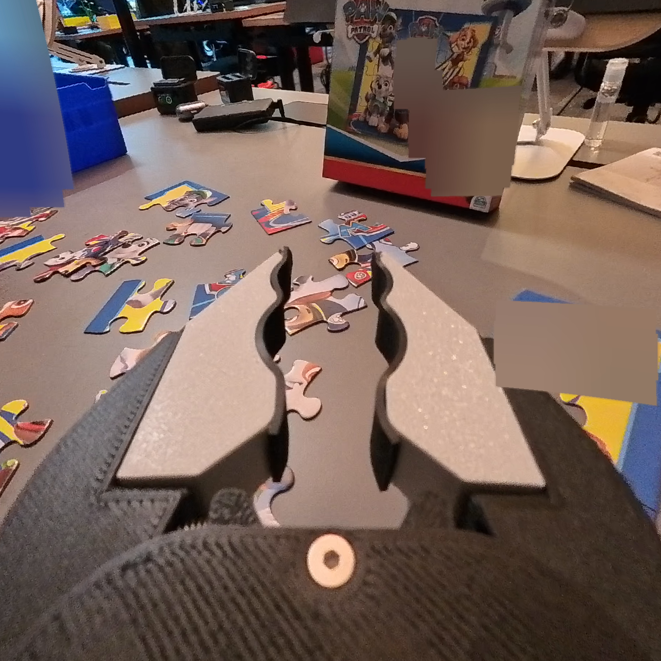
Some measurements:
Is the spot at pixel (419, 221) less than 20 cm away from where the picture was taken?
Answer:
No
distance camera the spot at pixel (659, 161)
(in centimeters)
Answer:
About 37.7 cm
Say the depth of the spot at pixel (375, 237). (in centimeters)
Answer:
About 33.6 cm
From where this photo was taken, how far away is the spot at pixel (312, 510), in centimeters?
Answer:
About 18.1 cm
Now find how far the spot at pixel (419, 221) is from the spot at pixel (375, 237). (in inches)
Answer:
About 1.9 in
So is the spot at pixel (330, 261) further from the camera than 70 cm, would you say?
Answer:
No
